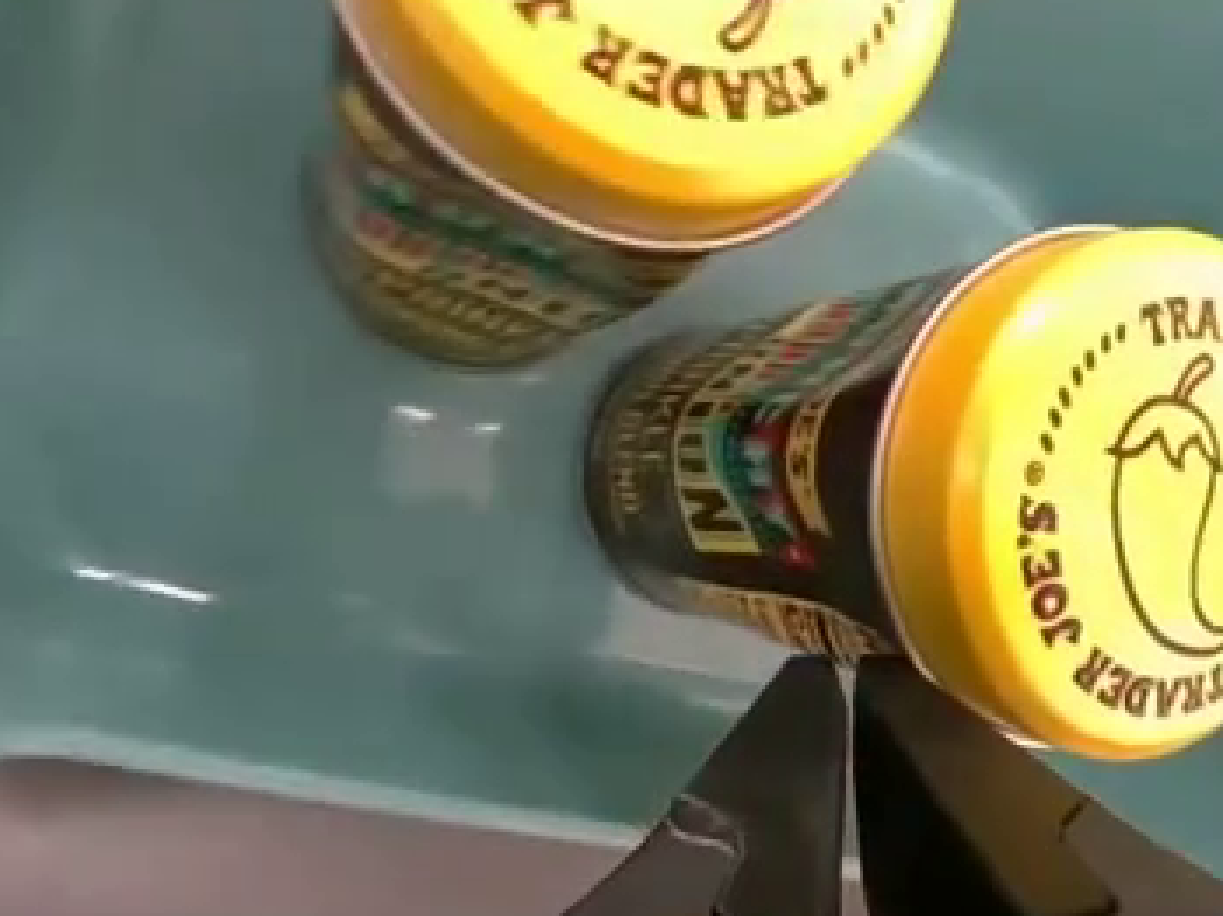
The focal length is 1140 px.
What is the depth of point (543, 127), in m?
0.081
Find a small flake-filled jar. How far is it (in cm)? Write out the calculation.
Location: (987, 470)
Edges: (903, 651), (1059, 232)
Size in the image = √((1059 - 903)² + (651 - 232)²) = 447 px
Actual size ≈ 3.6 cm
Depth = focal length × actual size / size in the image = 1140 × 3.6 / 447 = 9.2 cm
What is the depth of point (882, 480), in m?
0.092
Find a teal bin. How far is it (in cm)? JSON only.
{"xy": [85, 515], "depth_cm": 16.2}
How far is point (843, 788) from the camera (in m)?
0.079
